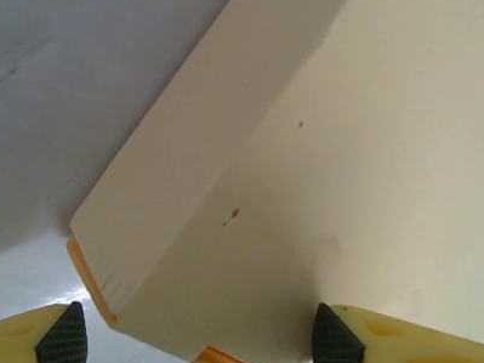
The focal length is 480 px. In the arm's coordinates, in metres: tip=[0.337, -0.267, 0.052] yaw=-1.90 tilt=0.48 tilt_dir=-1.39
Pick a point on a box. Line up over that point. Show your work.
Box: at (324, 136)
Where the gripper would land: (199, 330)
Gap right in the image ≈ 0.020 m
Gap up in the image ≈ 0.038 m
Image right, in the arm's axes = (cos(yaw), sin(yaw)) = (cos(-1.90), sin(-1.90)) = (-0.323, -0.946)
Image up, in the arm's axes = (-sin(yaw), cos(yaw)) = (0.946, -0.323)
Move = gap right · image right + gap up · image up = 0.020 · (-0.323, -0.946) + 0.038 · (0.946, -0.323) = (0.029, -0.031) m
Goal = tip + move = (0.337, -0.267) + (0.029, -0.031) = (0.366, -0.298) m
Distance to move = √(0.029² + (-0.031)²) = 0.042 m
Already lined up (within 0.02 m)? 0.042 ≥ 0.02, so no
